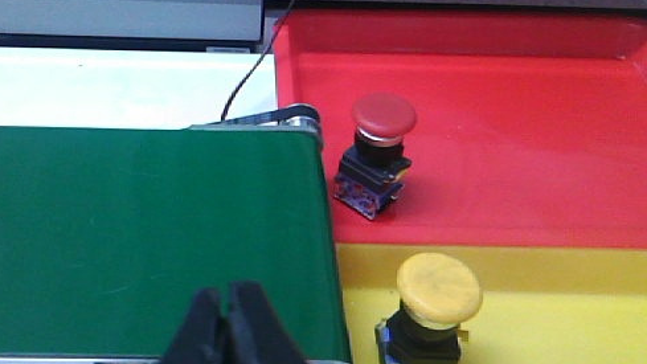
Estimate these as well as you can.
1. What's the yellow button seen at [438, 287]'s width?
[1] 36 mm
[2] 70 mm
1
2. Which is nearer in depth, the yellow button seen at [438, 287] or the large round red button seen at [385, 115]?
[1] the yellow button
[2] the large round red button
1
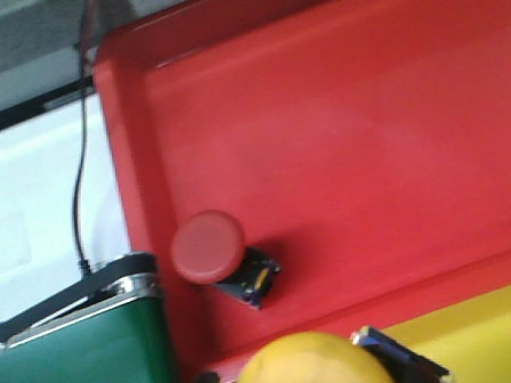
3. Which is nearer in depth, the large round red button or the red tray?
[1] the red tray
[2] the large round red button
2
